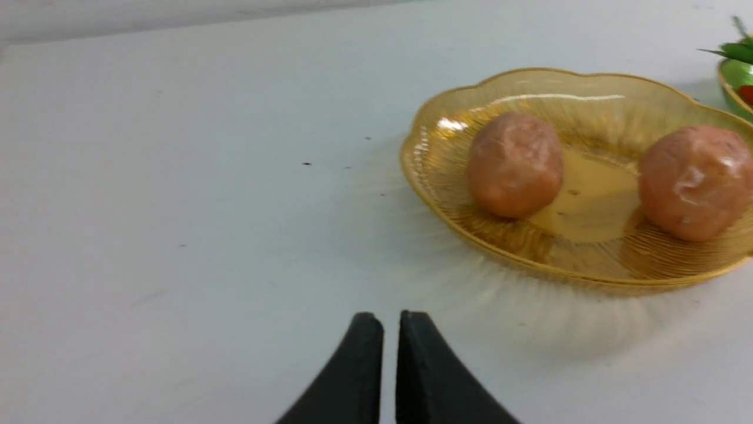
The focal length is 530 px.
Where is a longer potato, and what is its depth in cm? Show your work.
Location: (694, 182)
Edge pixels: (695, 125), (695, 241)
Span in the image = 241 − 125 = 116 px
Real span ≈ 7.4 cm
Depth = focal length × real span ÷ span in the image = 530 × 7.4 ÷ 116 = 33.8 cm
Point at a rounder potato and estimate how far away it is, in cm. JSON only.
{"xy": [515, 165], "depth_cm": 33.4}
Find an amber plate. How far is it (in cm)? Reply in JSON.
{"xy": [447, 100], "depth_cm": 44.0}
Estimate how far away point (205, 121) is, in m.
0.51
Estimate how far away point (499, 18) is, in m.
0.66
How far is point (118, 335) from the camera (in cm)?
31.8
